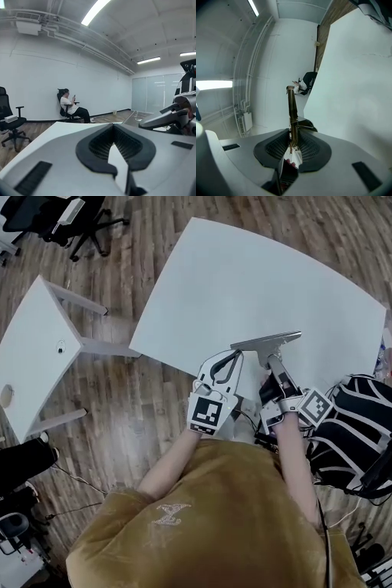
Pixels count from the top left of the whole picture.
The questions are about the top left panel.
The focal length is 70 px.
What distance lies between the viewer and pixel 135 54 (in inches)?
115.41

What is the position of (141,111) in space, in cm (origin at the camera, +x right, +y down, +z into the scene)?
(285.2, 96.4, 373.2)

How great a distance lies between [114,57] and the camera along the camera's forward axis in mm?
3233

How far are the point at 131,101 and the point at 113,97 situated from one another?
1.801 meters

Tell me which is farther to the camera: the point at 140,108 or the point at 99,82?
the point at 140,108

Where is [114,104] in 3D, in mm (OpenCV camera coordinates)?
(903, 381, 3650)

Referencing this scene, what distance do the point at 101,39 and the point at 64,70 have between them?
2028 millimetres

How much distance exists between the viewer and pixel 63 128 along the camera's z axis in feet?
1.548

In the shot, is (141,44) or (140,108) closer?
(141,44)

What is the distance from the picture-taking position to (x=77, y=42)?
5.993 feet

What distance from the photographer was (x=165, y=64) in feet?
7.516

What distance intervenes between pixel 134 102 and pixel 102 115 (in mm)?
2564

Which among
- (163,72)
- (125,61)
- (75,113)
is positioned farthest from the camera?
(125,61)

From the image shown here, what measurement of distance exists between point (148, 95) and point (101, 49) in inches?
151.06

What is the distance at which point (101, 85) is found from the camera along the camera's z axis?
3.099 meters

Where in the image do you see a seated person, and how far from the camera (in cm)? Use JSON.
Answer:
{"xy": [71, 106], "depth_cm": 193.7}

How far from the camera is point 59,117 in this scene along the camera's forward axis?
86.50 inches

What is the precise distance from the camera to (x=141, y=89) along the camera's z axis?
3691 millimetres
